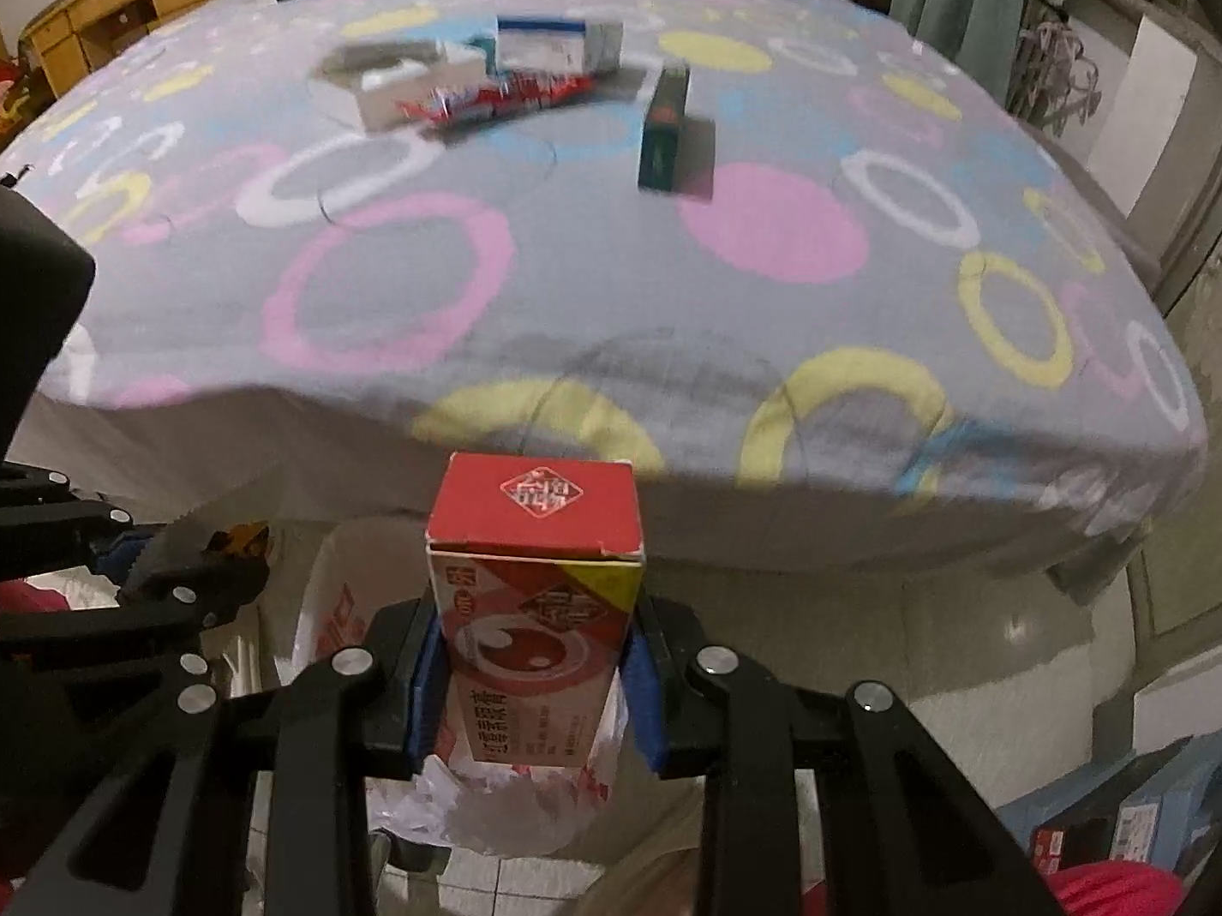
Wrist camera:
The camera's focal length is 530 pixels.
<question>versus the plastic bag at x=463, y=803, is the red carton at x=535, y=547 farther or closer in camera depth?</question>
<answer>closer</answer>
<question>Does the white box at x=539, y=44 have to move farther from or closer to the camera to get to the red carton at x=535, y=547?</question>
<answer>closer</answer>
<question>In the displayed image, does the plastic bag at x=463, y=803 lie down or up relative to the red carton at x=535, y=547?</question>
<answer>down</answer>
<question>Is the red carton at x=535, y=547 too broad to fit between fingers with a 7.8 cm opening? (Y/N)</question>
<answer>N</answer>
